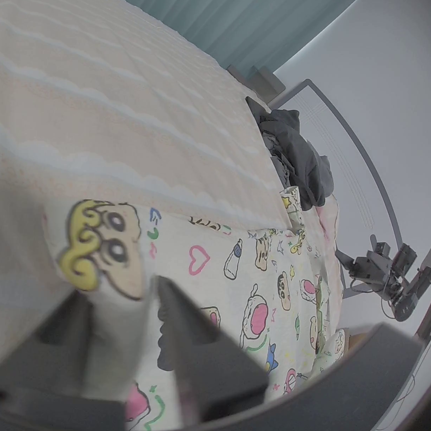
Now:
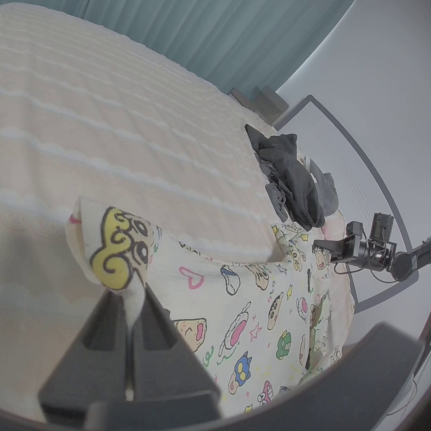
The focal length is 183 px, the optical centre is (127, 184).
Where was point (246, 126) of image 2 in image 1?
[247, 98]
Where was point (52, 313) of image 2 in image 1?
[16, 310]
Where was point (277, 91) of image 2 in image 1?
[275, 72]
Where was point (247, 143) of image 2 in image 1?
[249, 114]
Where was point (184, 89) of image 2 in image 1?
[185, 52]
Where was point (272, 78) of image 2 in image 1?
[270, 59]
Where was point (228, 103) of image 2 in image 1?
[227, 76]
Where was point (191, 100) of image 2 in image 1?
[192, 63]
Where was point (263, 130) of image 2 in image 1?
[264, 105]
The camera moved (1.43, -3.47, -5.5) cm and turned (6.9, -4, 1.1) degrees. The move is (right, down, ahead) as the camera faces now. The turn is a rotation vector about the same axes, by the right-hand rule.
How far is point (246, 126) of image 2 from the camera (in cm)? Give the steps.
Same point in image 1: (247, 98)
Lens distortion: too large to triangulate
Depth by eye: about 64.7 cm
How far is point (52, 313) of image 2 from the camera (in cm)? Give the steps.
Same point in image 1: (16, 310)
Lens distortion: too large to triangulate
Depth by eye: about 11.0 cm
